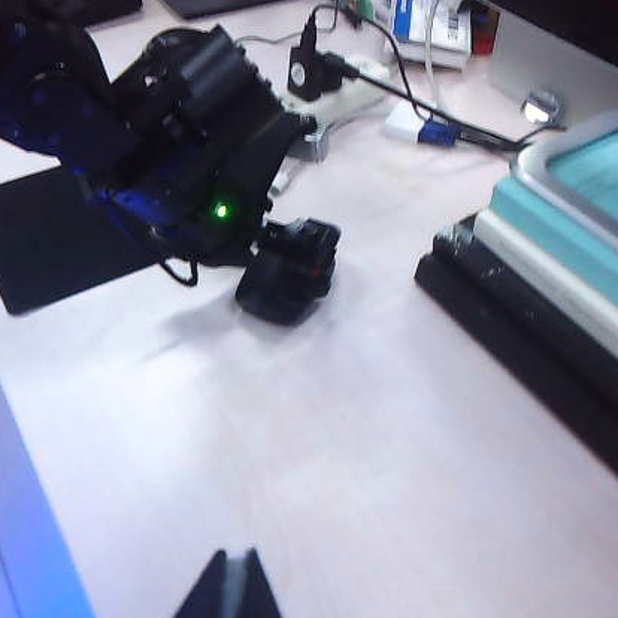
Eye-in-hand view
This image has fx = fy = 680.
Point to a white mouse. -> Not in frame
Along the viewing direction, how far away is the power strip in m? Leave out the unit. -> 0.724
